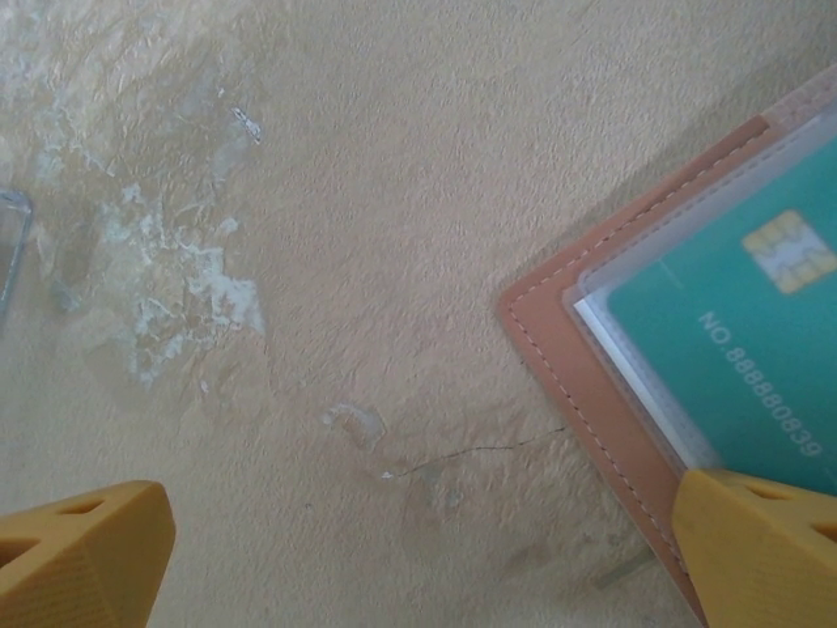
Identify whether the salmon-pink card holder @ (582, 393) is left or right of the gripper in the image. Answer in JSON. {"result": "right"}
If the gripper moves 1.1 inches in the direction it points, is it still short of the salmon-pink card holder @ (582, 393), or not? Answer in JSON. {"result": false}
